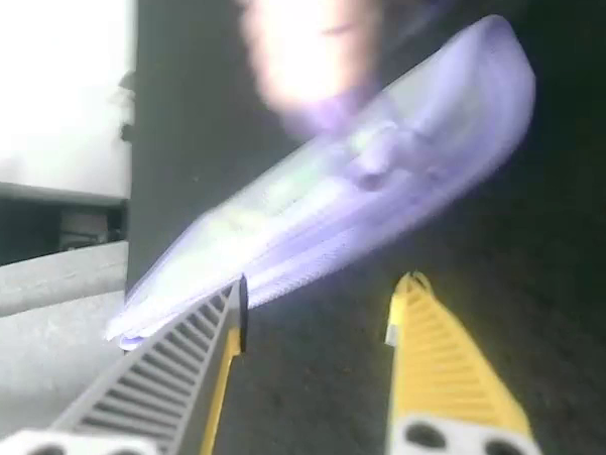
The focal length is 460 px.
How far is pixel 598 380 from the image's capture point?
0.176 meters

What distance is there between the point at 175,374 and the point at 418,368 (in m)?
0.053

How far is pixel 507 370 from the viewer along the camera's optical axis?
0.199 metres

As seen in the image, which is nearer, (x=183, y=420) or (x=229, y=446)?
(x=183, y=420)

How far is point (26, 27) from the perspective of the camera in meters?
0.913

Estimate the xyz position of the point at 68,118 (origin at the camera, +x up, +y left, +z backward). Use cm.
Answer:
(28.9, 62.5, -120.7)

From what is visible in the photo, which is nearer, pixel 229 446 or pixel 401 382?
pixel 401 382

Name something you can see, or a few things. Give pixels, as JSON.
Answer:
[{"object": "pouch", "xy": [382, 171]}]

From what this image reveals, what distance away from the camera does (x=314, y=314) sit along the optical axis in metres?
0.294

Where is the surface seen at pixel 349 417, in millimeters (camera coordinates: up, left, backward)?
(-110, -27, -268)

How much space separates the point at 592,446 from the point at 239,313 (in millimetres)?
149

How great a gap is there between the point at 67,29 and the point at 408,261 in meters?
0.981

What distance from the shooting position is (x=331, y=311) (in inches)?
11.15

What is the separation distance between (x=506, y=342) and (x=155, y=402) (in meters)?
0.163

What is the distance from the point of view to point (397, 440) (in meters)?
0.080

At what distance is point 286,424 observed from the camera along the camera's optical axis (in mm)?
305

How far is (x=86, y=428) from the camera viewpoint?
7.9 centimetres

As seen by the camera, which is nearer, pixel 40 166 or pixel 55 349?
pixel 55 349
